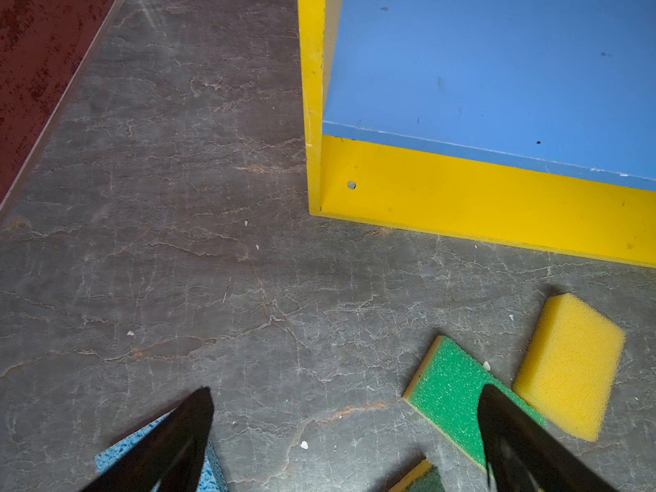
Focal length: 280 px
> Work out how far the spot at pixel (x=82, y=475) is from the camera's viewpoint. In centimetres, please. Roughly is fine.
24
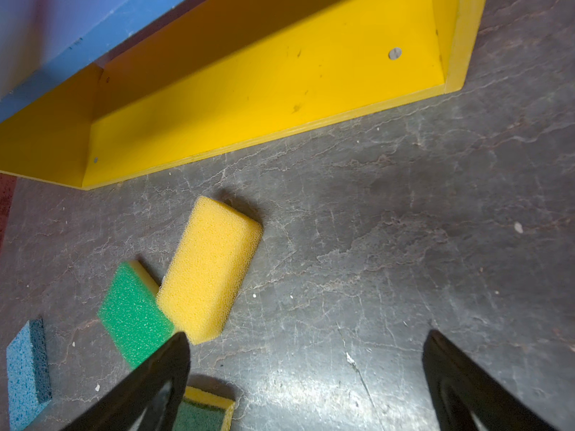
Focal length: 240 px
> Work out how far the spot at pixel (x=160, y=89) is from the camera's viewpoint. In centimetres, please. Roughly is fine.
33
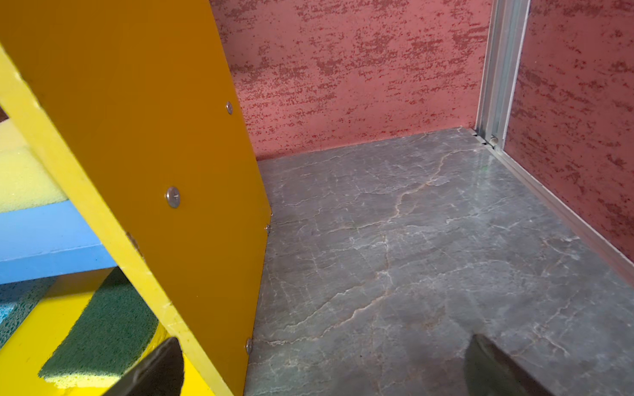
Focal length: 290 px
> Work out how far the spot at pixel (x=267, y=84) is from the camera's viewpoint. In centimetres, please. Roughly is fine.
43
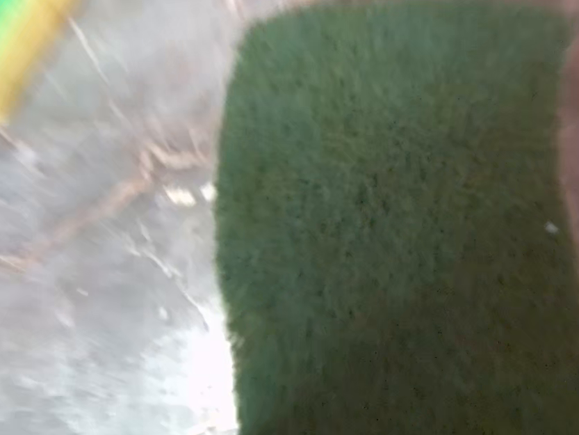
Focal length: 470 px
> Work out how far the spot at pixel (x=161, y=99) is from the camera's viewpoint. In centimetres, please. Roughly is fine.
13
